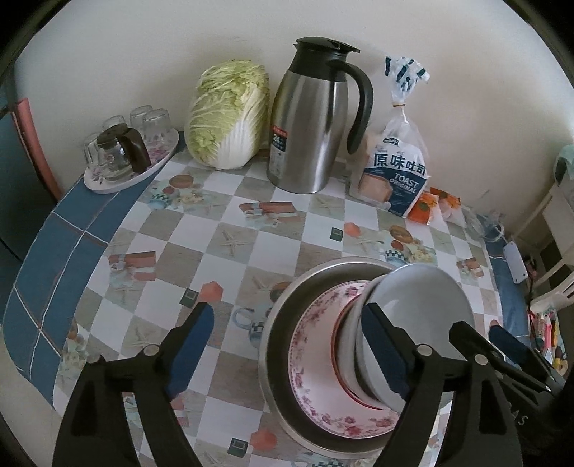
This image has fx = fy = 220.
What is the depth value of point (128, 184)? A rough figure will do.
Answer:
36 cm
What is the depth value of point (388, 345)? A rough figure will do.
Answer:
8 cm
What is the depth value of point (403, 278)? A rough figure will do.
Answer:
15 cm
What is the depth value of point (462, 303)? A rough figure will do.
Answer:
14 cm
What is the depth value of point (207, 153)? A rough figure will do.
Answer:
35 cm
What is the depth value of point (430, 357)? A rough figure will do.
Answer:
6 cm
